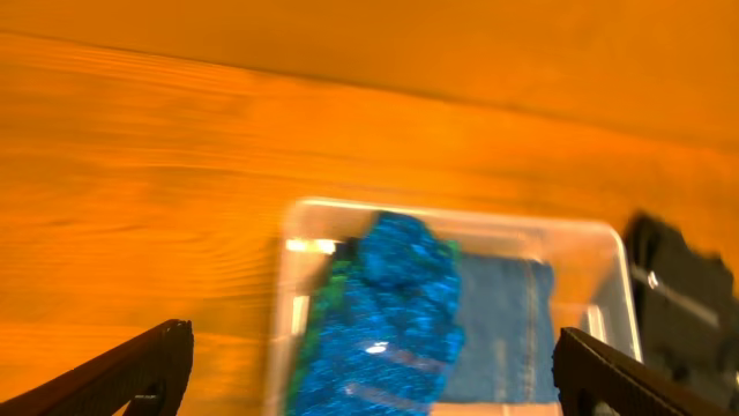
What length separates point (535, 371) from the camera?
44.4cm

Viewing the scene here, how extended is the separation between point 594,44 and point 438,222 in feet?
1.104

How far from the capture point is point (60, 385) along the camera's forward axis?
0.202ft

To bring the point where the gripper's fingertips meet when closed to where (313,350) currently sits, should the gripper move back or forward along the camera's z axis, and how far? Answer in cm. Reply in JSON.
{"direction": "forward", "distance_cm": 25.4}

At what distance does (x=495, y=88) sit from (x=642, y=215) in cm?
32.0

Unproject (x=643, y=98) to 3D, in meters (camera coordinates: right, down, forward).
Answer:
(0.438, -0.179, 0.598)

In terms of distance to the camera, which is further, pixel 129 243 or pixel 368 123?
pixel 368 123

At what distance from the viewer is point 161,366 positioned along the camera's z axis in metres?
0.083

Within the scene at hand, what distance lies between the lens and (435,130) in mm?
598

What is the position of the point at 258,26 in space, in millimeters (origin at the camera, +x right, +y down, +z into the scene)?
(-148, -240, 487)

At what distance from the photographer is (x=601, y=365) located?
7.5 cm

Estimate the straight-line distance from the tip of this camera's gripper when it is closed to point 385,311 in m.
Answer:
0.286

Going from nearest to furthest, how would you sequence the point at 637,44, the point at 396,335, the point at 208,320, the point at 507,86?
1. the point at 396,335
2. the point at 208,320
3. the point at 637,44
4. the point at 507,86

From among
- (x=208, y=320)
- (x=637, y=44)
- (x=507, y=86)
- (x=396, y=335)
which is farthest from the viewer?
(x=507, y=86)

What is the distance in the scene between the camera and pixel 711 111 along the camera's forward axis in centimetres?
62.0

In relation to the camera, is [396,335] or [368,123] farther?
[368,123]

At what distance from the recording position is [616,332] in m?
0.431

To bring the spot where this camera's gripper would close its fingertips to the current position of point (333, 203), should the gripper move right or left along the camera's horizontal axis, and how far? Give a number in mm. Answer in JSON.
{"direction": "left", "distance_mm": 39}

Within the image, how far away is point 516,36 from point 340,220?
33.7 cm

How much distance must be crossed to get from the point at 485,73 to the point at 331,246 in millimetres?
343

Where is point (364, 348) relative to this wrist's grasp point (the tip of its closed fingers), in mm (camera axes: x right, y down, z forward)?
(-6, 98, 263)

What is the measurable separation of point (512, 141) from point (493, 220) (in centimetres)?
25.8

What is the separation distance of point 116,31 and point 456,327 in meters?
0.584

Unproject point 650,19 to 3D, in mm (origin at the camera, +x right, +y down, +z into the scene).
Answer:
(345, -236, 458)

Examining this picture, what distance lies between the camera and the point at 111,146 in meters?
0.493

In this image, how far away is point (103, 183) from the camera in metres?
0.477

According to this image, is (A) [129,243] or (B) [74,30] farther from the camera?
(B) [74,30]
